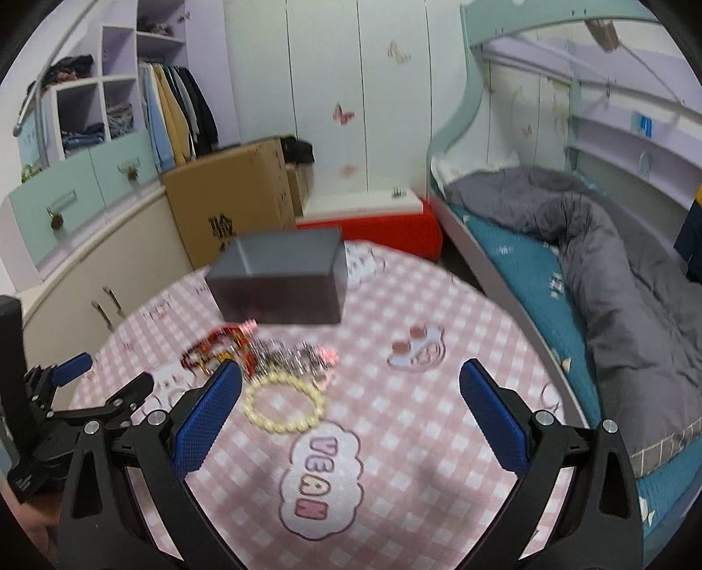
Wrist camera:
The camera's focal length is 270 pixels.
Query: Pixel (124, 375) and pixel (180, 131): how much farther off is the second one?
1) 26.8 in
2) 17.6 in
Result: 1
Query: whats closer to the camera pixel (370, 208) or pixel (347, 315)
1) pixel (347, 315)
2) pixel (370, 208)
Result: 1
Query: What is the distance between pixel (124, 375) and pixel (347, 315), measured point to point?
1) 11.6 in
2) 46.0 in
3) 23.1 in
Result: 1
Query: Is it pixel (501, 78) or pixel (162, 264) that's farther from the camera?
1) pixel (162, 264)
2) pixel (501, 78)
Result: 2
